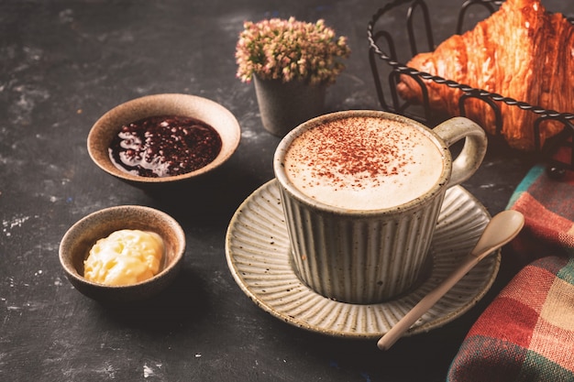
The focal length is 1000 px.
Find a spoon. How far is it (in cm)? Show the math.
Pixel: (478, 254)
Opposite edges: (379, 347), (520, 213)
Size in the image = √((520 − 379)² + (347 − 213)²) = 195 px
Actual size ≈ 10.2 cm
Depth = focal length × actual size ÷ size in the image = 1000 × 10.2 ÷ 195 = 52.3 cm
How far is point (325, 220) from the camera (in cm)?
48.7
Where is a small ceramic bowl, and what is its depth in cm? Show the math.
Pixel: (153, 110)
Opposite edges: (87, 143), (237, 123)
Size in the image = √((237 − 87)² + (143 − 123)²) = 151 px
Actual size ≈ 9.6 cm
Depth = focal length × actual size ÷ size in the image = 1000 × 9.6 ÷ 151 = 63.6 cm
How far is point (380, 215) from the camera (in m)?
0.48
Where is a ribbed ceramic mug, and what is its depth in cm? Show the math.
Pixel: (369, 198)
Opposite edges: (301, 278), (455, 117)
Size in the image = √((455 − 301)² + (278 − 117)²) = 223 px
Actual size ≈ 11.3 cm
Depth = focal length × actual size ÷ size in the image = 1000 × 11.3 ÷ 223 = 50.7 cm
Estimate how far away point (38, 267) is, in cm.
57.7
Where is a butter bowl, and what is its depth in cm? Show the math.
Pixel: (104, 229)
Opposite edges: (60, 258), (184, 245)
Size in the image = √((184 − 60)² + (258 − 245)²) = 125 px
Actual size ≈ 6.9 cm
Depth = focal length × actual size ÷ size in the image = 1000 × 6.9 ÷ 125 = 55.2 cm
